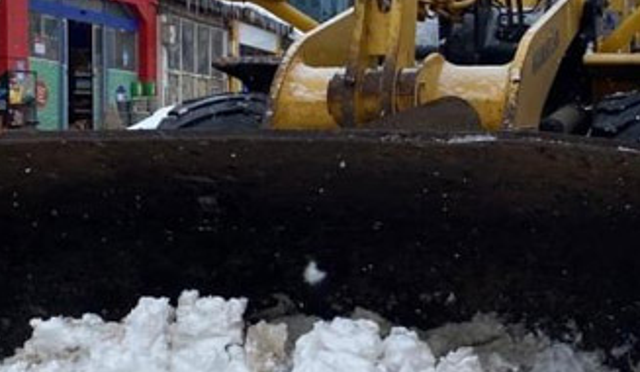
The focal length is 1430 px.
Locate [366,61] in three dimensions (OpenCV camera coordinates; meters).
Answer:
(0.16, -0.43, 4.96)

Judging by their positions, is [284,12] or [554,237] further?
[284,12]

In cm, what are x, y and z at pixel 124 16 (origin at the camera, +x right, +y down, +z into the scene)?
(-303, -263, 2259)

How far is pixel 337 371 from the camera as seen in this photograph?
384 centimetres

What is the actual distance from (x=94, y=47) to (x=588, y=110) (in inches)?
655

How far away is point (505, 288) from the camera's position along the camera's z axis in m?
4.43

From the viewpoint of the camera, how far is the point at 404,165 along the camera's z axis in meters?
4.12

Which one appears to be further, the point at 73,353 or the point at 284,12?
the point at 284,12

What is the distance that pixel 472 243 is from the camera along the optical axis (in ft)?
14.5

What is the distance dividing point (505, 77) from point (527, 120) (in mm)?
165

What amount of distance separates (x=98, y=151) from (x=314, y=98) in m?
1.01

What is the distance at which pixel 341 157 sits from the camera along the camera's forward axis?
13.6ft

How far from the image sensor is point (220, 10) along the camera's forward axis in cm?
2606

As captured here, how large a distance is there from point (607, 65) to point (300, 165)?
6.26ft

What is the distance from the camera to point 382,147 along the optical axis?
4.06m

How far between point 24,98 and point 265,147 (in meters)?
15.2

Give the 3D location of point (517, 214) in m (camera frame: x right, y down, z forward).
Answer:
(0.59, 0.09, 4.28)

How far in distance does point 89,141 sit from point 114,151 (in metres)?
0.08

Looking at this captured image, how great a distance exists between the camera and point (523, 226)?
433 centimetres

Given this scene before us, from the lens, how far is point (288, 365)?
3991 millimetres
